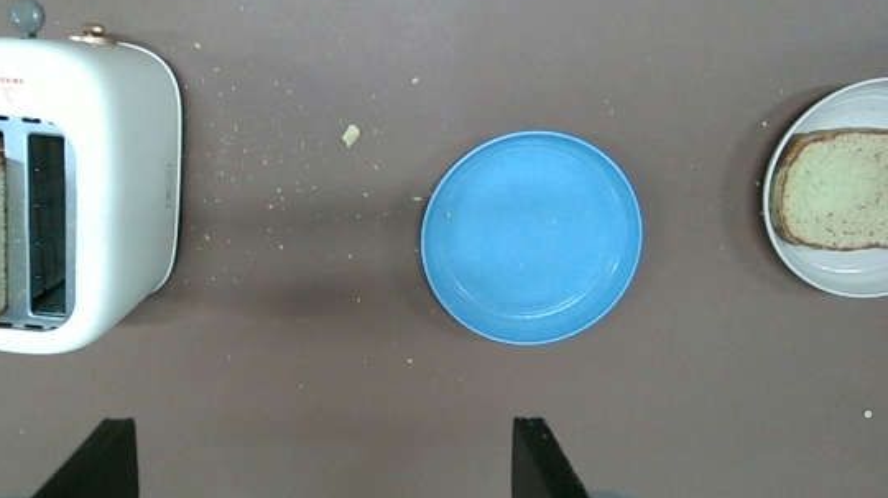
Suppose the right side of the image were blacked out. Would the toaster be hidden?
no

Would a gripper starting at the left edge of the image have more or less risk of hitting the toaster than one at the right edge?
more

